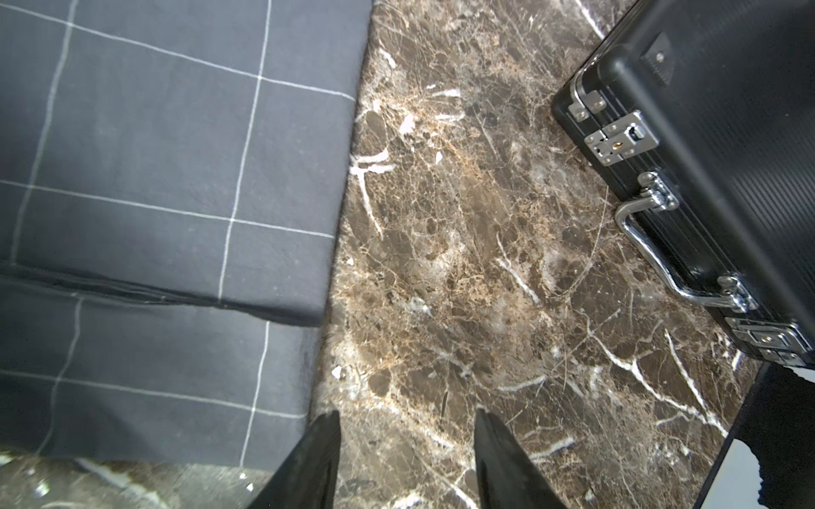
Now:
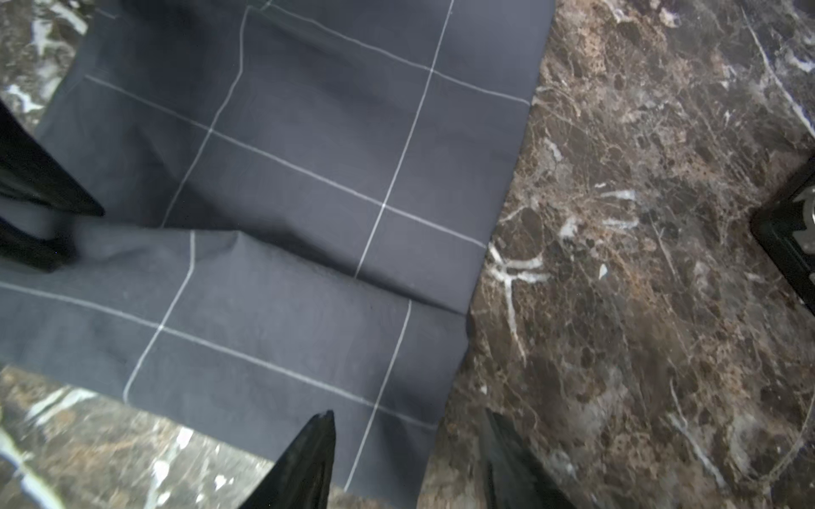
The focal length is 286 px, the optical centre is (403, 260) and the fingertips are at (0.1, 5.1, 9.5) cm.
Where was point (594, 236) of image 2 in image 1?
[429, 129]
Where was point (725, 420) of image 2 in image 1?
[538, 257]
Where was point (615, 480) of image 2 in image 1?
[460, 311]
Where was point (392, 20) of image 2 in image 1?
out of view
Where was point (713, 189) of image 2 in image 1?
[523, 83]
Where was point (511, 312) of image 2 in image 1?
[366, 198]
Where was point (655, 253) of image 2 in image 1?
[479, 139]
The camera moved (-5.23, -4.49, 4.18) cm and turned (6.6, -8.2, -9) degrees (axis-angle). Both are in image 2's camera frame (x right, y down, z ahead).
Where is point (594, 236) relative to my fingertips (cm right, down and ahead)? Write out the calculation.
Same point in image 1: (429, 129)
Lens distortion: small
Without the rotation = (429, 129) rotated by (-6.6, 8.2, 9) degrees = (486, 173)
Disparity in x = 486 - 594 = -108 px
Pixels from centre = 486 - 403 = 83 px
Depth = (focal length * move right - pixels from centre * move ahead) / disparity = (286 * (-5.23) - 83 * 4.18) / (-108) = (-1495.78 - 346.94) / (-108) = -1842.72 / (-108) = 17.1 cm
Right of the camera = (x - centre x) * depth / focal length = (594 - 403) * 17.1 / 286 = 11.4 cm
Down from the camera = (y - centre y) * depth / focal length = (236 - 260) * 17.1 / 286 = -1.4 cm
Offset = (right, down, depth) - fingertips = (11.4, -1.4, 17.1) - (0.1, 5.1, 9.5) = (11.3, -6.5, 7.6) cm
Between the fingers? no
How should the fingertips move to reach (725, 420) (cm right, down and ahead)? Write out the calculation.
Same point in image 1: (538, 257)
Lens distortion: small
Without the rotation = (538, 257) rotated by (-6.6, 8.2, 9) degrees = (590, 318)
Disparity in x = 590 - 725 = -135 px
Pixels from centre = 590 - 403 = 187 px
Depth = (focal length * move right - pixels from centre * move ahead) / disparity = (286 * (-5.23) - 187 * 4.18) / (-135) = (-1495.78 - 781.66) / (-135) = -2277.44 / (-135) = 16.9 cm
Right of the camera: about 19.2 cm
Down from the camera: about 8.9 cm
Offset = (right, down, depth) - fingertips = (19.2, 8.9, 16.9) - (0.1, 5.1, 9.5) = (19.1, 3.8, 7.4) cm
Between the fingers? no
